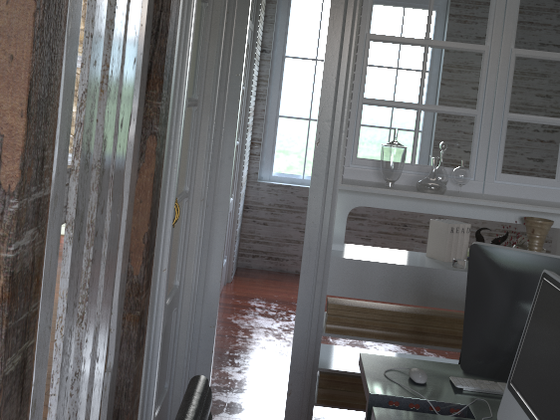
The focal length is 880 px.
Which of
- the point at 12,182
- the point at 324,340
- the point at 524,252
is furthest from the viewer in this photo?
the point at 324,340

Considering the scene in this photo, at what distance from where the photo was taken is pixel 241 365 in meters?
5.24

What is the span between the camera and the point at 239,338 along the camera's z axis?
19.0 feet

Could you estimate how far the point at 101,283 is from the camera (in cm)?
227

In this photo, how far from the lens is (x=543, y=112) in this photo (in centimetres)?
449

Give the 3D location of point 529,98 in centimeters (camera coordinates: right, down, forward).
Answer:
(127, -57, 449)

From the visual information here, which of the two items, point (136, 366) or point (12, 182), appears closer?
point (12, 182)

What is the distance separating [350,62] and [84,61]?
8.03 feet

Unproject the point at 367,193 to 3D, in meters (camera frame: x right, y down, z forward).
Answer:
(0.43, -0.08, 4.40)

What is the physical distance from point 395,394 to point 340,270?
61.5 inches

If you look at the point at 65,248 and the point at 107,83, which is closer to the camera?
the point at 65,248

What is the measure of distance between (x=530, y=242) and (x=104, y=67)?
2.84 metres

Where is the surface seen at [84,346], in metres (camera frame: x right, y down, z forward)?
(-0.47, 0.33, 2.13)

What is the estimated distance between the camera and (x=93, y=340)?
228 cm

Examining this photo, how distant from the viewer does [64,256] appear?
1877mm

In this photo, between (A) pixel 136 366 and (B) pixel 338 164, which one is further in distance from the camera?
(B) pixel 338 164

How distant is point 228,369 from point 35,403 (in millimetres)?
3440

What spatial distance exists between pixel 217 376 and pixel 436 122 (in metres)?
1.85

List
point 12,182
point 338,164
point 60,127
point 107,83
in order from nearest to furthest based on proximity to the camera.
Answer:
point 12,182, point 60,127, point 107,83, point 338,164

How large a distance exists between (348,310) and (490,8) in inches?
66.0

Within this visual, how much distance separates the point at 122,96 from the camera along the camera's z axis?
2.21 metres

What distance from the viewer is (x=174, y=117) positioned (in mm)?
2872

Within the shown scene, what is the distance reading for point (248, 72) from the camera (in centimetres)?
707
